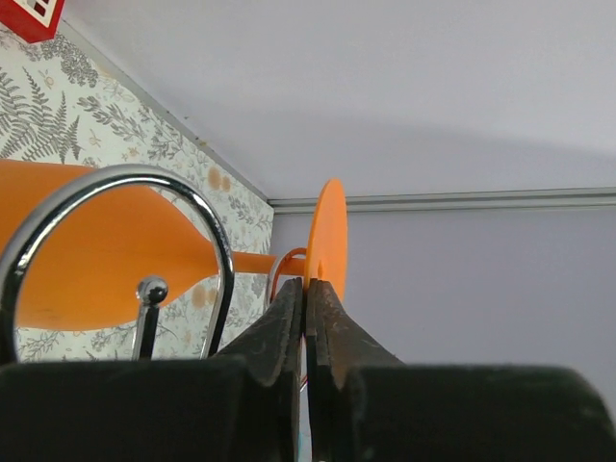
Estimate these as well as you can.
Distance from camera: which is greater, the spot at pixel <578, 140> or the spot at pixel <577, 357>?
the spot at pixel <577, 357>

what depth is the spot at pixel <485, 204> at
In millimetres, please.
approx. 819 millimetres

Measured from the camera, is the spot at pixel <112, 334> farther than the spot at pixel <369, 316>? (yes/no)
no

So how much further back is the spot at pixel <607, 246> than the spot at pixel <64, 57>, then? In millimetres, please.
approx. 295 millimetres

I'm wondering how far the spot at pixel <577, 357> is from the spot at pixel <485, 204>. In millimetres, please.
approx. 318 millimetres

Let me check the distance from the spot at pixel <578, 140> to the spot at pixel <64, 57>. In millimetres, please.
approx. 682 millimetres

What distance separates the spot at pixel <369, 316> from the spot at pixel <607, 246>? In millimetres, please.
approx. 460 millimetres

